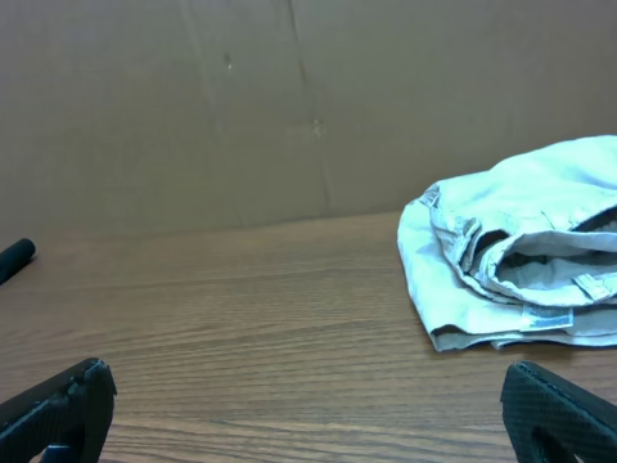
The camera is separated from the spot at pixel (375, 167) by 615 millimeters.
The camera is separated from the spot at pixel (444, 43) by 528 millimeters.
The camera is separated from the spot at pixel (570, 291) by 344 millimeters.
The camera is separated from the spot at pixel (364, 310) by 427 millimeters.
The camera is separated from the spot at pixel (607, 308) by 332 millimeters.
The camera is separated from the spot at pixel (369, 304) by 437 millimeters.
